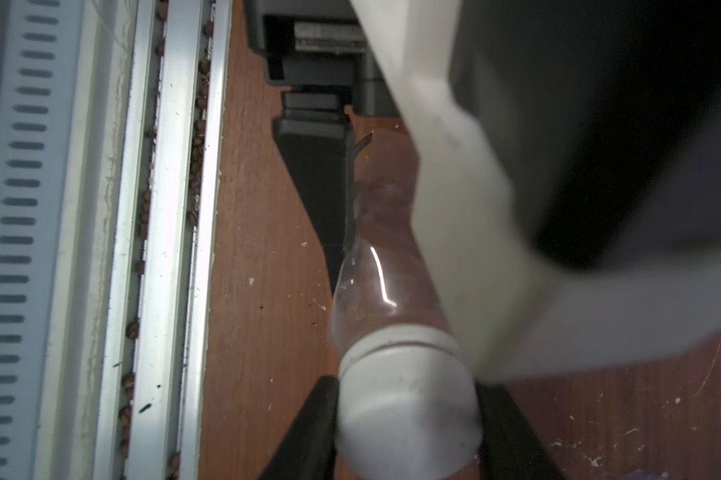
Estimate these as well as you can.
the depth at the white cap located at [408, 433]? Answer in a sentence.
Relative to the camera, the white cap sits at a depth of 8 centimetres.

